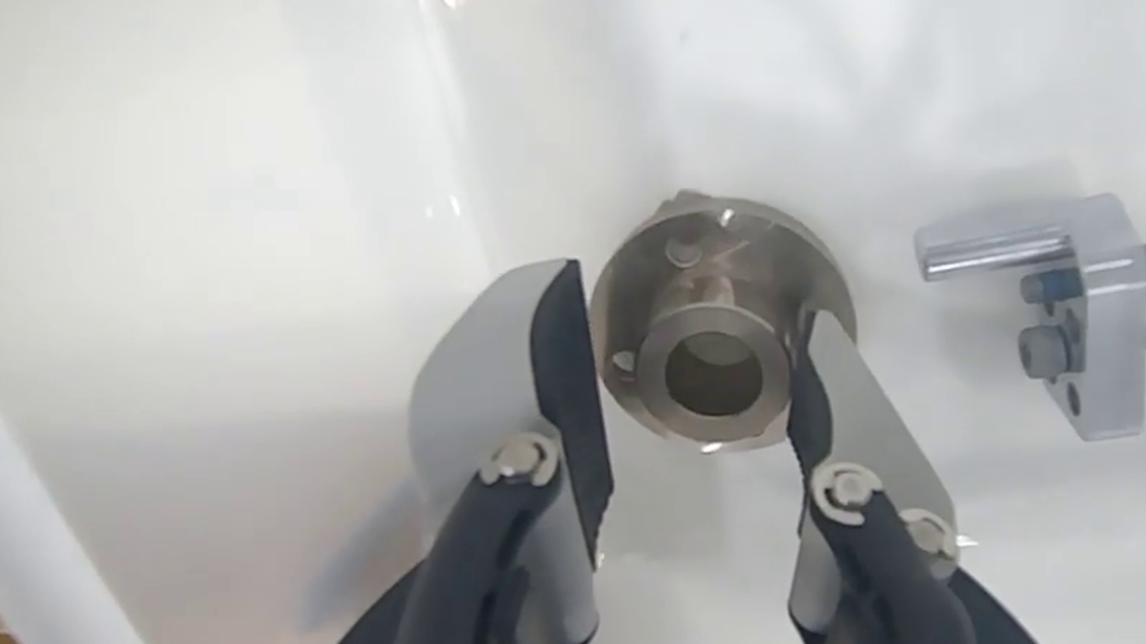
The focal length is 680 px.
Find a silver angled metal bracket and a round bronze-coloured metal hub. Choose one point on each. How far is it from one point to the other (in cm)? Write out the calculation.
Silver angled metal bracket: pixel (1077, 327), depth ≈ 11.1 cm
Round bronze-coloured metal hub: pixel (718, 327), depth ≈ 12.0 cm
Difference in the image plane ≈ 5.9 cm
Depth difference = 12.0 - 11.1 = 0.9 cm
Straight-line distance = √(difference in the image plane² + depth difference²) = √(5.9² + 0.9²) = 6.0 cm
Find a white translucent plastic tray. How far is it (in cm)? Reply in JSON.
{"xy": [177, 140], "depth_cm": 8.1}
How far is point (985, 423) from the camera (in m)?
0.141
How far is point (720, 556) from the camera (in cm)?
16.5
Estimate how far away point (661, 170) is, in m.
0.129
